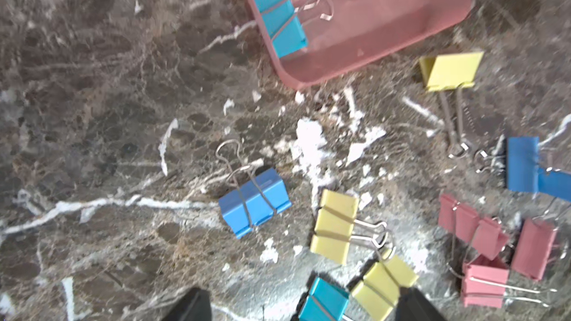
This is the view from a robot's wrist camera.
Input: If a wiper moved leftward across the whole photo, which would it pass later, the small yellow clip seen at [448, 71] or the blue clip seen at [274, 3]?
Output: The blue clip.
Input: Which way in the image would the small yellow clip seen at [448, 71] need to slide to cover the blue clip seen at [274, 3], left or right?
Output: Left.
